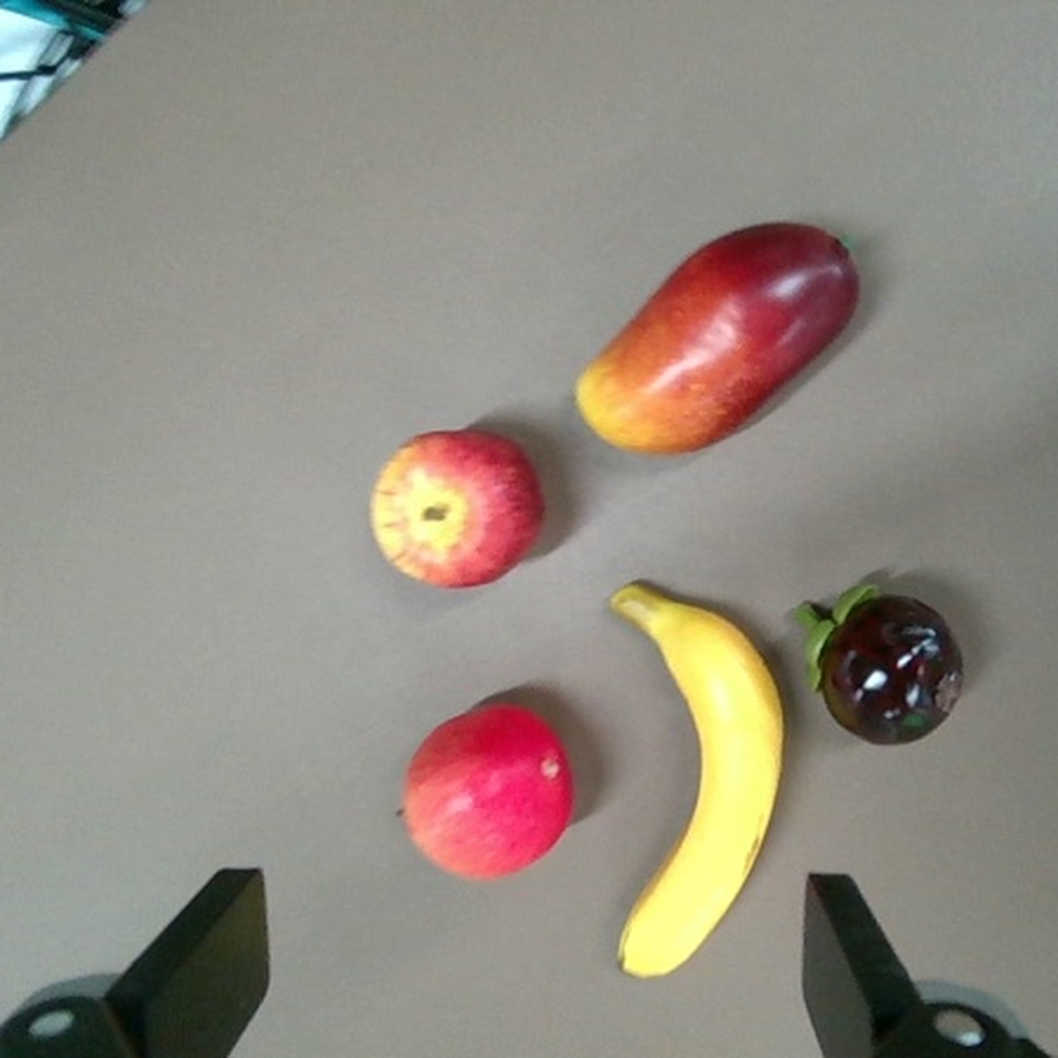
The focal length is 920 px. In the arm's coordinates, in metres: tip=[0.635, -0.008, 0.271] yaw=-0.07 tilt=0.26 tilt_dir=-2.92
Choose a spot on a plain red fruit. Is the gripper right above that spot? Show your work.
Plain red fruit: pixel (491, 795)
Where the gripper would land: (708, 627)
Error right in the image ≈ -0.088 m
Error up in the image ≈ -0.069 m
Image right, in the arm's axes = (cos(yaw), sin(yaw)) = (cos(-0.07), sin(-0.07)) = (0.998, -0.070)
Image up, in the arm's axes = (-sin(yaw), cos(yaw)) = (0.070, 0.998)
Move = error right × image right + error up × image up = -0.088 × (0.998, -0.070) + (-0.069) × (0.070, 0.998) = (-0.093, -0.063) m
New position = tip + move = (0.635, -0.008) + (-0.093, -0.063) = (0.542, -0.071) m
Length of the move = √((-0.093)² + (-0.063)²) = 0.112 m
Lined up (within 0.02 m)? 0.112 ≥ 0.02, so no
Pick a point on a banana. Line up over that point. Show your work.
Banana: pixel (712, 781)
Where the gripper would land: (708, 627)
Error right in the image ≈ 0.004 m
Error up in the image ≈ -0.067 m
Image right, in the arm's axes = (cos(yaw), sin(yaw)) = (cos(-0.07), sin(-0.07)) = (0.998, -0.070)
Image up, in the arm's axes = (-sin(yaw), cos(yaw)) = (0.070, 0.998)
Move = error right × image right + error up × image up = 0.004 × (0.998, -0.070) + (-0.067) × (0.070, 0.998) = (-0.001, -0.067) m
New position = tip + move = (0.635, -0.008) + (-0.001, -0.067) = (0.634, -0.075) m
Length of the move = √((-0.001)² + (-0.067)²) = 0.067 m
Lined up already (within 0.02 m)? 0.067 ≥ 0.02, so no
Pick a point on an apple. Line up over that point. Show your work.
Apple: pixel (455, 510)
Where the gripper would land: (708, 627)
Error right in the image ≈ -0.098 m
Error up in the image ≈ 0.055 m
Image right, in the arm's axes = (cos(yaw), sin(yaw)) = (cos(-0.07), sin(-0.07)) = (0.998, -0.070)
Image up, in the arm's axes = (-sin(yaw), cos(yaw)) = (0.070, 0.998)
Move = error right × image right + error up × image up = -0.098 × (0.998, -0.070) + 0.055 × (0.070, 0.998) = (-0.094, 0.062) m
New position = tip + move = (0.635, -0.008) + (-0.094, 0.062) = (0.541, 0.054) m
Length of the move = √((-0.094)² + 0.062²) = 0.113 m
Lined up already (within 0.02 m)? 0.113 ≥ 0.02, so no
